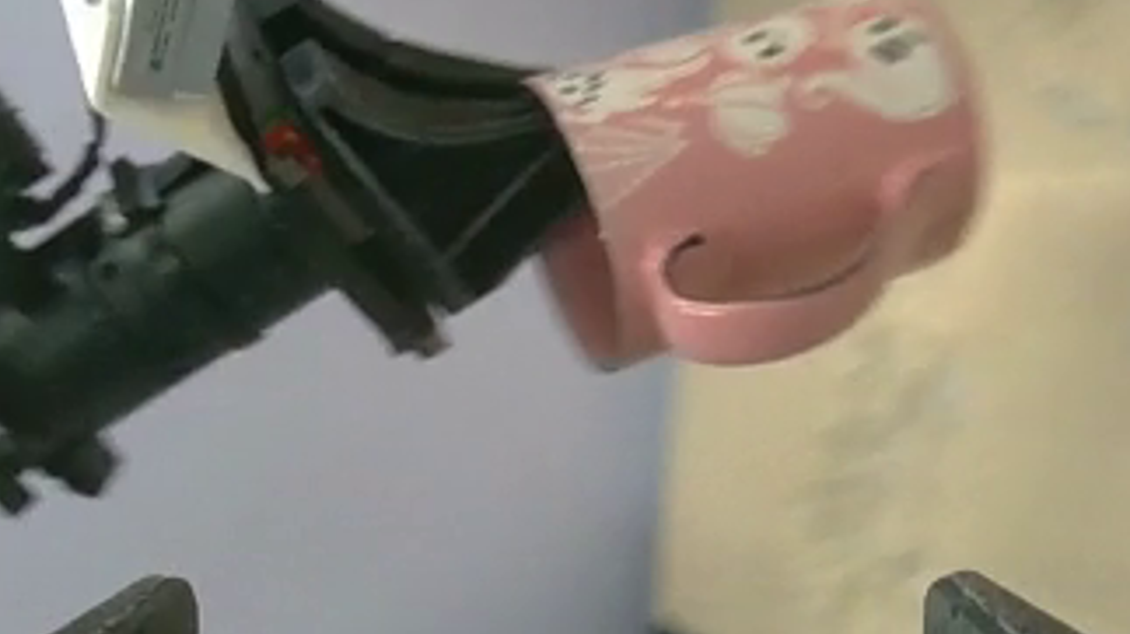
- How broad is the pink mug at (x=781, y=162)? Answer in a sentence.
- The breadth of the pink mug at (x=781, y=162) is about 12.5 cm.
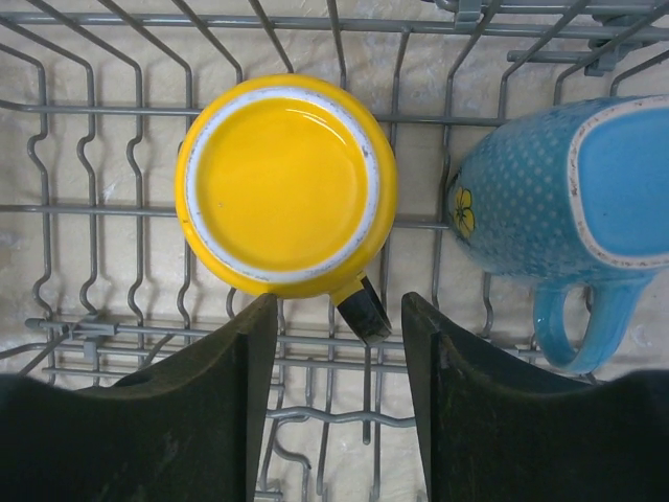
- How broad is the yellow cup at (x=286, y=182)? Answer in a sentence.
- The breadth of the yellow cup at (x=286, y=182) is about 7.8 cm.
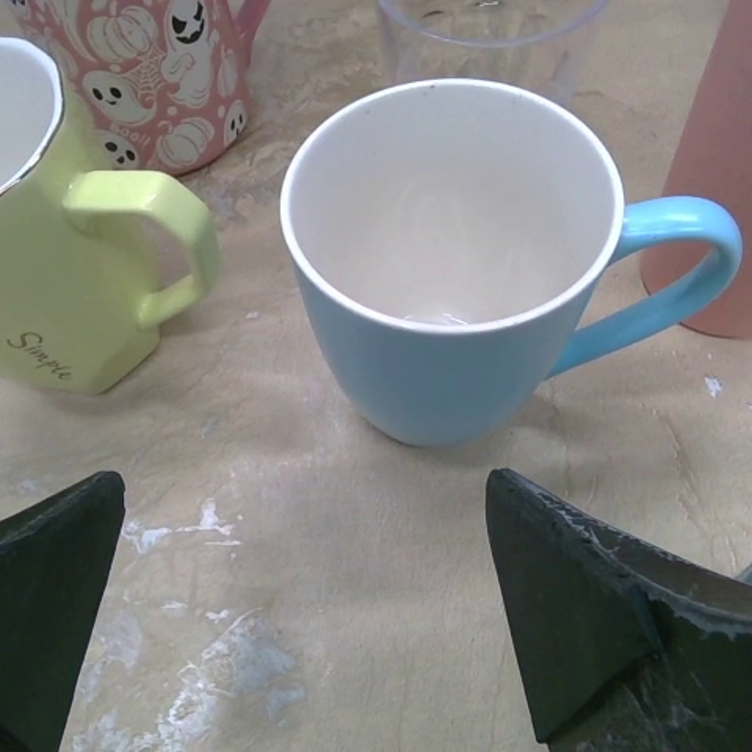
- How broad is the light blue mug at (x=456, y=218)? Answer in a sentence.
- The breadth of the light blue mug at (x=456, y=218) is about 8.4 cm.
